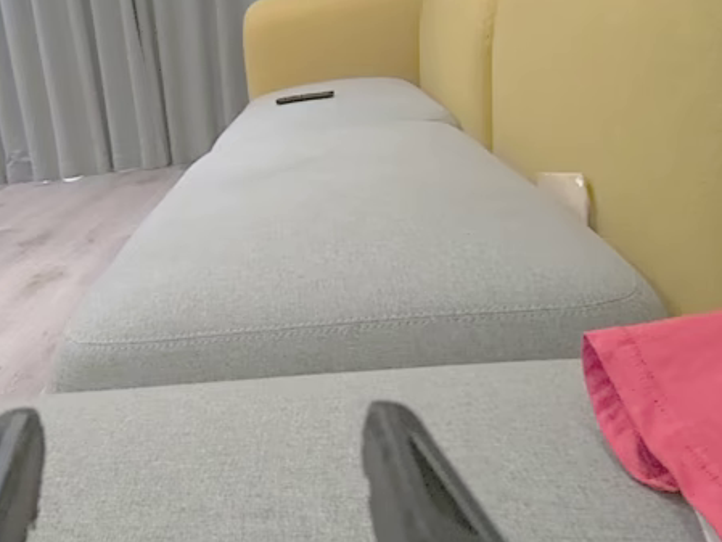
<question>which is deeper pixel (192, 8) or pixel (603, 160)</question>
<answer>Pixel (192, 8).</answer>
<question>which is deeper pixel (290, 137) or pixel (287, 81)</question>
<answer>Pixel (287, 81).</answer>
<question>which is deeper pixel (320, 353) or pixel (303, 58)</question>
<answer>Pixel (303, 58).</answer>
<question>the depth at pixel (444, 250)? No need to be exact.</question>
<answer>0.8 metres.</answer>
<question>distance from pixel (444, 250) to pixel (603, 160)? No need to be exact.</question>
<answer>0.3 metres.</answer>
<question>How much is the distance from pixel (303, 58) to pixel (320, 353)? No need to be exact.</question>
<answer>2.4 metres.</answer>
